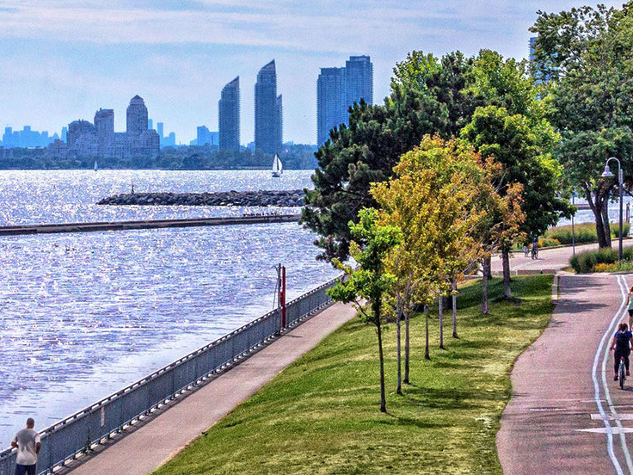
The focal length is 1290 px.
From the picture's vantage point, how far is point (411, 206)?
145 feet

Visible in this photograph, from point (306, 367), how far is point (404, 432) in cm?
1803

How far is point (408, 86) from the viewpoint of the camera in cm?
7995

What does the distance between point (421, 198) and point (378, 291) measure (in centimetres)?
772

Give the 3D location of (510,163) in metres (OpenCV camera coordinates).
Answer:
(10.40, -3.95, 69.84)

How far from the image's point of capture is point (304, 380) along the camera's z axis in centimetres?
4837

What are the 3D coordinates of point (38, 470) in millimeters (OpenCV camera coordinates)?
(-7567, 6330, 34861)

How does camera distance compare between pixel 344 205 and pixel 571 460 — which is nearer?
pixel 571 460

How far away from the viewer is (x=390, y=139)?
7701cm

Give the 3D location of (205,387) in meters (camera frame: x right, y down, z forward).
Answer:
(-4.43, 5.97, 51.24)

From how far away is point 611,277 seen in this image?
73421mm

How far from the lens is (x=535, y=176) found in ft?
233

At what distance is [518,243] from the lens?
2574 inches

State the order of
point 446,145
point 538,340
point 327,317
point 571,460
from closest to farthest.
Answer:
1. point 571,460
2. point 538,340
3. point 446,145
4. point 327,317

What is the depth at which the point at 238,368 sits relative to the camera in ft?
185

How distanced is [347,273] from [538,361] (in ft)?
28.4

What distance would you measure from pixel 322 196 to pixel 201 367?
28.9m

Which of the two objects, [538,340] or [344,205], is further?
[344,205]

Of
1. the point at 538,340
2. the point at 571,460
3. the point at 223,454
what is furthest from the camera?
the point at 538,340

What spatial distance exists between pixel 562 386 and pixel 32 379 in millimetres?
35303

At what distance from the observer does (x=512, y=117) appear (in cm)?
6967

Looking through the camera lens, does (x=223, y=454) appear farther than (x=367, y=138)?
No

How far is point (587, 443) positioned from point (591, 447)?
19.2 inches
